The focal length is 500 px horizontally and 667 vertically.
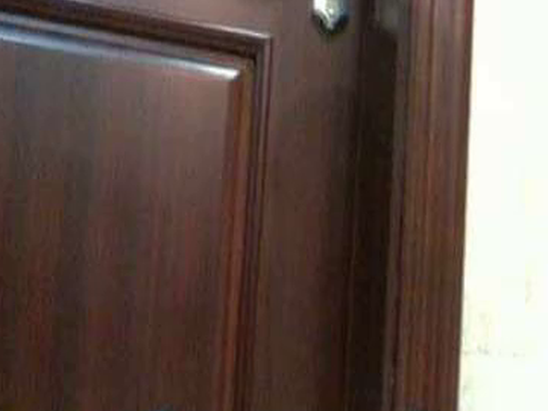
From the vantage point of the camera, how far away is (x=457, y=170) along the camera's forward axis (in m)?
0.51

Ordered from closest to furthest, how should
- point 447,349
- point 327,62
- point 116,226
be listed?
point 447,349, point 116,226, point 327,62

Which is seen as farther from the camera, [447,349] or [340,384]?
[340,384]

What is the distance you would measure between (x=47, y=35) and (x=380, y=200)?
0.39 metres

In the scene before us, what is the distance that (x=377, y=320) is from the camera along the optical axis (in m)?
0.53

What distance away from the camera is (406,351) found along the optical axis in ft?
1.62

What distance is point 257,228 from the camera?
0.58 metres

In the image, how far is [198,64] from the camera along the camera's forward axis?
580 mm

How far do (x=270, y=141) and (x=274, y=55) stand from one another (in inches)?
3.06

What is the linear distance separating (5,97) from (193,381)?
1.008ft

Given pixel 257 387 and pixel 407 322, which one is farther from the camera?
pixel 257 387

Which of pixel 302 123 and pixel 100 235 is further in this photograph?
pixel 302 123

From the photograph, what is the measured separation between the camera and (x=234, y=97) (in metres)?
0.59

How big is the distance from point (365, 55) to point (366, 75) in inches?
0.79

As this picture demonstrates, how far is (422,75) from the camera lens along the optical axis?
52.3 cm

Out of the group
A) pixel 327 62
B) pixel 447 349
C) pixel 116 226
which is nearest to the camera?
pixel 447 349

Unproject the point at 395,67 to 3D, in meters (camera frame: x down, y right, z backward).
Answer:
(-0.112, 0.131, -0.553)

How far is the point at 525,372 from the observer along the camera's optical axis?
1.726 feet

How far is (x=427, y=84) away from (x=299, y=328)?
24.7 cm

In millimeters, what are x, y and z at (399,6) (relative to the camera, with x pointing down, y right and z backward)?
(-161, 136, -554)

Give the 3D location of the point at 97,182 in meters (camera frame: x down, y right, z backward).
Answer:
(-0.018, -0.195, -0.545)

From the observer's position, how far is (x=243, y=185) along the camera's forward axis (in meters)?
0.58

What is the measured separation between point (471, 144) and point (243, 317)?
0.945 feet
